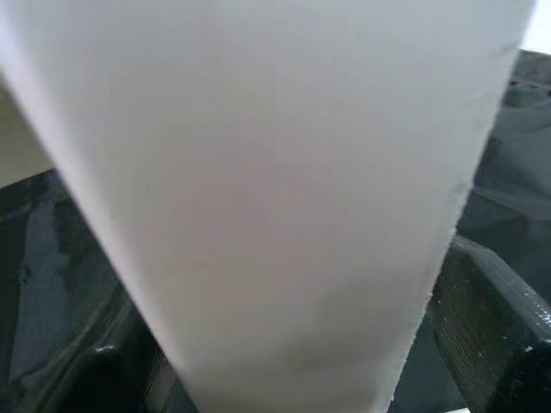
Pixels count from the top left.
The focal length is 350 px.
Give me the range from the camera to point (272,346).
Around 6.1 centimeters

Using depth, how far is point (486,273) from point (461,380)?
Around 2.3 centimeters

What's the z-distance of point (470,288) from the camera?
Around 6.8 centimeters

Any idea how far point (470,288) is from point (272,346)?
Around 4.0 centimeters

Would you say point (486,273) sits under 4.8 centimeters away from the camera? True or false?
False

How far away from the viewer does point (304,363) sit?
Around 6.4 centimeters

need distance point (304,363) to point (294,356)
Around 0.3 centimeters

